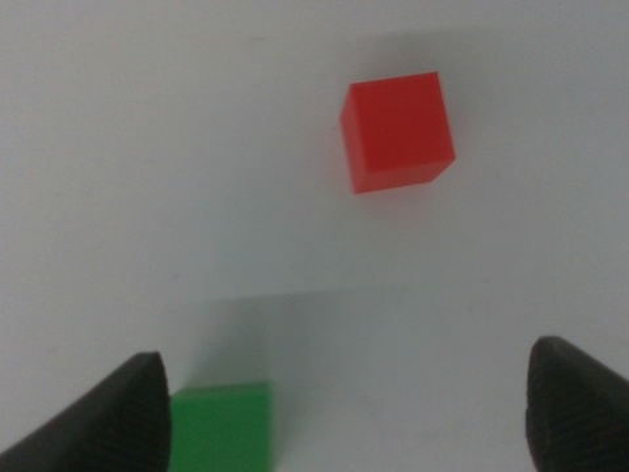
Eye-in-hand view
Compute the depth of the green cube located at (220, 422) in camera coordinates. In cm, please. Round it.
The camera is 28 centimetres from the green cube located at (220, 422).

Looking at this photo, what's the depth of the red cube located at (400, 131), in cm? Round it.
31 centimetres.

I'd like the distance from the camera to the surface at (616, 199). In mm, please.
Looks like 358 millimetres.

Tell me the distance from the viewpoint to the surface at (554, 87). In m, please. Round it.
About 0.37 metres from the camera.

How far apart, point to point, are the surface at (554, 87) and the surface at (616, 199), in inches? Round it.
Roughly 3 inches in a straight line.

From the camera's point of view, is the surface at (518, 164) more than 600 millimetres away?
No

